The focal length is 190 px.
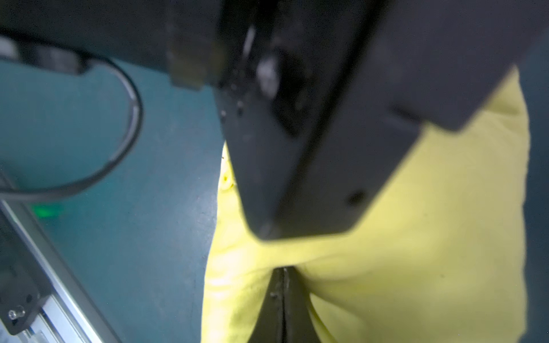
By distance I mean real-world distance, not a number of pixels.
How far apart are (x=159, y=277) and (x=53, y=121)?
0.184 metres

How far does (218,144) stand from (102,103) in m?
0.125

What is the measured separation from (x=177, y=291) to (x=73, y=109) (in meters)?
0.192

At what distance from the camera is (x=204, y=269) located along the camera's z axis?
6.26 inches

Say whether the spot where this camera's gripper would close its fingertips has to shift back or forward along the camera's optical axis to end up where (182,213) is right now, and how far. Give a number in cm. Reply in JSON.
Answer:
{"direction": "forward", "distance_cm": 6.7}

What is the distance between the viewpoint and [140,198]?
17.2 cm

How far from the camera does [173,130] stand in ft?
0.528

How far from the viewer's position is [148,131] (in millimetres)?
167

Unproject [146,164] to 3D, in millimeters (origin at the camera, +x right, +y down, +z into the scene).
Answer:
(-115, -4, 169)

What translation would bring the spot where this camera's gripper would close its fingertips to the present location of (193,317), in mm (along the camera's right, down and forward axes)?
(-73, 68, 69)

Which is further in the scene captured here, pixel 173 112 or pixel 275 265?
pixel 173 112

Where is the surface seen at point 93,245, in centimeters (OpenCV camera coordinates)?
(-18.1, 7.0, 18.8)

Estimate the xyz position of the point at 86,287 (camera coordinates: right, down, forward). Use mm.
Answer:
(-193, 112, 194)

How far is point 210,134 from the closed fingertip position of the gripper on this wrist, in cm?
11.0

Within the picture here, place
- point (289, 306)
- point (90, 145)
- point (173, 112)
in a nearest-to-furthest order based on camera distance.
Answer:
point (289, 306) < point (173, 112) < point (90, 145)

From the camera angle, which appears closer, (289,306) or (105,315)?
(289,306)

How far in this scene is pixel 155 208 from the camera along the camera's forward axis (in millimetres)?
169

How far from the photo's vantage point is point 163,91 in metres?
0.162

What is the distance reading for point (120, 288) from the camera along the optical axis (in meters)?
0.182

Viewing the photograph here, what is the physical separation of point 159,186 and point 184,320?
4.36 inches

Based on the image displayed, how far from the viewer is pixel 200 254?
0.160 metres

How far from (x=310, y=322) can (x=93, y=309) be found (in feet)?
0.813

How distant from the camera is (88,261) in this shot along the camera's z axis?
0.191m

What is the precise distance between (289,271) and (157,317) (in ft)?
0.528

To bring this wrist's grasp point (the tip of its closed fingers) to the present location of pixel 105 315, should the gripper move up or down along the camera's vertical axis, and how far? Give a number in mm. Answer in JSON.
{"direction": "down", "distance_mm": 84}

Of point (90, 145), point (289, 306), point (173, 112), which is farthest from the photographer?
point (90, 145)
